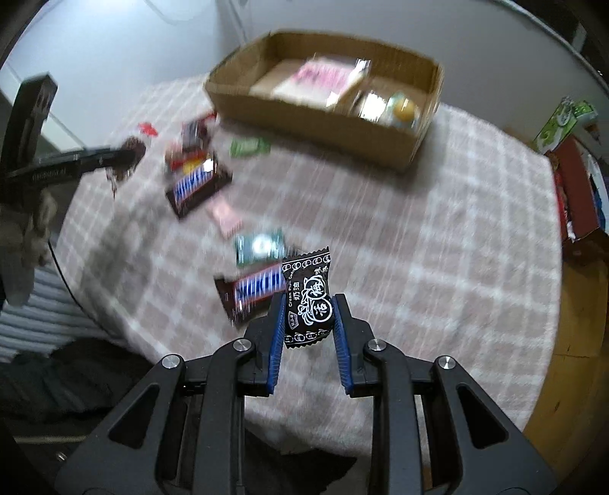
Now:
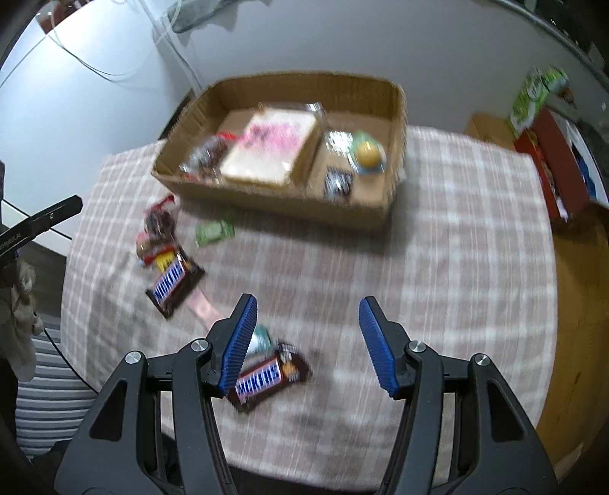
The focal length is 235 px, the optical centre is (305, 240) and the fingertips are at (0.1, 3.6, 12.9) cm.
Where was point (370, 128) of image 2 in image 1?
[409, 94]
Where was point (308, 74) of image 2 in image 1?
[361, 41]
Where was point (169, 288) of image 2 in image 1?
[193, 187]
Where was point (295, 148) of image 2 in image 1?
[342, 88]
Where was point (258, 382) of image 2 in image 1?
[263, 285]
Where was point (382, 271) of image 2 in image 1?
[404, 206]
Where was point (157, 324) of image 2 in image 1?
[167, 226]
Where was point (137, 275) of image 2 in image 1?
[159, 181]
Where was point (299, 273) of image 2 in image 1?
[326, 192]
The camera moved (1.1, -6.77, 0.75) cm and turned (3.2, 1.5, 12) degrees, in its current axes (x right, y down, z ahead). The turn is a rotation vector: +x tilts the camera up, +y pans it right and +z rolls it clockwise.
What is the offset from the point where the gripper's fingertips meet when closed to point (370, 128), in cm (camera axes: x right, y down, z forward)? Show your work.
Same point in image 1: (409, 94)
Lens distortion: too large to triangulate
Depth ≈ 25.2 cm
Right of the camera ≈ 7.8 cm
Down from the camera ≈ -13.6 cm
Offset = (right, down, depth) − fingertips = (7.8, -13.6, 25.2) − (0.1, 3.6, 12.9) = (7.7, -17.2, 12.3) cm
Between the fingers? no
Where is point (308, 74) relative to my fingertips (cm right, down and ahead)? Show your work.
Same point in image 1: (361, 41)
Lens distortion: too large to triangulate
Depth ≈ 23.1 cm
Right of the camera ≈ 0.4 cm
Down from the camera ≈ -20.0 cm
Offset = (right, down, depth) − fingertips = (0.4, -20.0, 23.1) − (0.1, 3.6, 12.9) = (0.3, -23.6, 10.2) cm
Between the fingers? no
